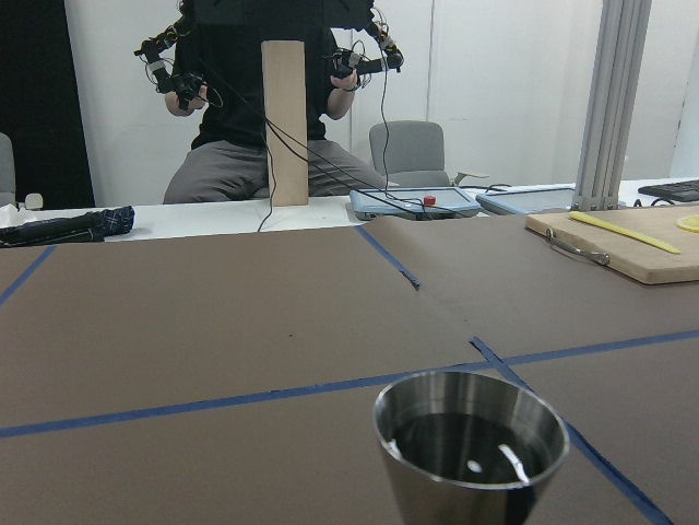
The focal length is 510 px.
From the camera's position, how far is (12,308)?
47.5 cm

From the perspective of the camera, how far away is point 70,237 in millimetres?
927

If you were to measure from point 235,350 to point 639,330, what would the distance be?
33.9 cm

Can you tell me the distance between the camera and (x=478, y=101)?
109.30 inches

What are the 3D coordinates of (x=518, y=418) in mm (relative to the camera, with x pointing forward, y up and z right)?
(141, -42, 47)

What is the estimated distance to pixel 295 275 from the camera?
55.8cm

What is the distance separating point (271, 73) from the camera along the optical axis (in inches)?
48.03

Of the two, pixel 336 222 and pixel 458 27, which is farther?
pixel 458 27

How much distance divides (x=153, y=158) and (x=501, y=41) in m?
1.890

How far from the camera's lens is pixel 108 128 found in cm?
231.0

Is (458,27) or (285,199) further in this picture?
(458,27)

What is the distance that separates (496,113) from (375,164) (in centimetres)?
85.9

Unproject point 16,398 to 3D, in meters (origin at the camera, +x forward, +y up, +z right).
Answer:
(0.340, -0.090, -0.224)

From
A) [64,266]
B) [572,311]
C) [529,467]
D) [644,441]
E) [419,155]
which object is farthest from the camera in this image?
[419,155]

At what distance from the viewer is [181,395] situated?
344 mm

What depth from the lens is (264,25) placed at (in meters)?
1.176

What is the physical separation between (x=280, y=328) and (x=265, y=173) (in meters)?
1.254

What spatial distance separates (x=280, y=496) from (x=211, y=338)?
0.187m

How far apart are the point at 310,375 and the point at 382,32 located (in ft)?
3.765

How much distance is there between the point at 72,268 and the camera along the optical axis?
0.577 metres

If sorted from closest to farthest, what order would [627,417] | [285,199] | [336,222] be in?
[627,417]
[336,222]
[285,199]

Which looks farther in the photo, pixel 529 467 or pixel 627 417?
pixel 627 417

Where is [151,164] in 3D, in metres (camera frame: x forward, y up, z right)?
(2.411, 0.478, -0.944)
